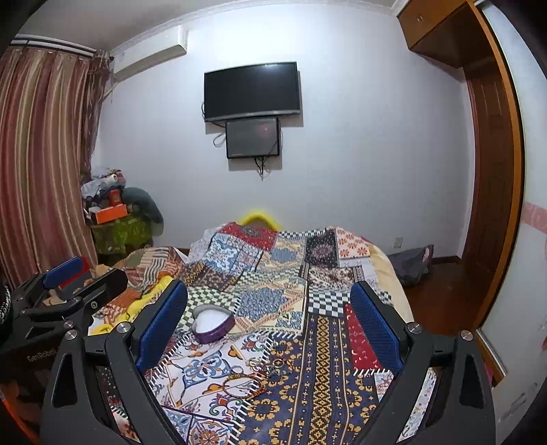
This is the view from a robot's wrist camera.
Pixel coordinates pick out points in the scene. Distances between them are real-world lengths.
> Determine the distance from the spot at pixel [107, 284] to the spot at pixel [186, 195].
About 1.73 metres, straight-line.
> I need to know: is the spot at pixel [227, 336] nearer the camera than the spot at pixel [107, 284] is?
nope
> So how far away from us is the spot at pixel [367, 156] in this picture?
1.44 metres, roughly.
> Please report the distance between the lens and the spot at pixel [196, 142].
Roughly 1.58 metres.
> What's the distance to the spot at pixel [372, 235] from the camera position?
The depth is 1.62 metres.
